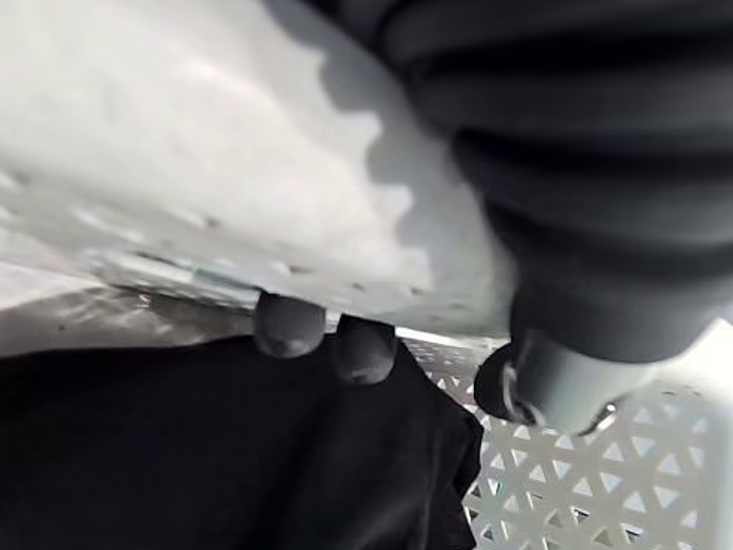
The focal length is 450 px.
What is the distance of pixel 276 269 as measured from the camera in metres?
0.072

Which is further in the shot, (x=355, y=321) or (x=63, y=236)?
(x=355, y=321)

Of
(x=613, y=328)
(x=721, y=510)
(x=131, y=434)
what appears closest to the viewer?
(x=613, y=328)

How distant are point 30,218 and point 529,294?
0.243 ft

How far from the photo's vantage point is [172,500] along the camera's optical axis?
0.103 m

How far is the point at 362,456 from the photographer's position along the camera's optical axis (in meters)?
0.133

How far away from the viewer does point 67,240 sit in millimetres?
74

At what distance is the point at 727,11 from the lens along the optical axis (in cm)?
3.8

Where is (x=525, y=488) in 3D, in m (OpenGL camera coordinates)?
(0.066, -0.089, -0.189)

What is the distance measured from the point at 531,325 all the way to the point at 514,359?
0.54 inches

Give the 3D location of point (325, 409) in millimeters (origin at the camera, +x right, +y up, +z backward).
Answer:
(-13, -41, -138)

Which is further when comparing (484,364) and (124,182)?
(484,364)

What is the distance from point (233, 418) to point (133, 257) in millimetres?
60

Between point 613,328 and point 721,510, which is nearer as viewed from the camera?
point 613,328

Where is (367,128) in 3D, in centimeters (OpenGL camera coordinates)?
(0.0, 1.7, -5.3)

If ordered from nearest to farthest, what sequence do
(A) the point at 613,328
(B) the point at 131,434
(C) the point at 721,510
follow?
(A) the point at 613,328 → (B) the point at 131,434 → (C) the point at 721,510

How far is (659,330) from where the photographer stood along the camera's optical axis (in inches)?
2.46

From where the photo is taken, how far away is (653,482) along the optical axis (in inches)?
6.35

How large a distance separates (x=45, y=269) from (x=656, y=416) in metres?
0.197

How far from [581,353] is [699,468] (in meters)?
0.125

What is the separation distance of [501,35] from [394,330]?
8.7 centimetres

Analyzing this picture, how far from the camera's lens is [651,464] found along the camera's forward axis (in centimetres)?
16.3

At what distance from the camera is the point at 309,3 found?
0.159 ft
